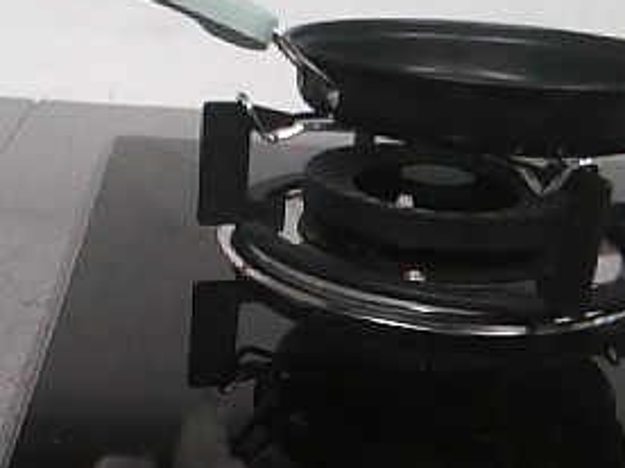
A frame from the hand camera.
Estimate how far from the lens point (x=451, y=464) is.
About 322 millimeters
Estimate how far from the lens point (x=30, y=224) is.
About 498 millimeters
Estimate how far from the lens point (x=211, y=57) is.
About 731 millimeters
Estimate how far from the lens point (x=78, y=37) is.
About 718 millimeters
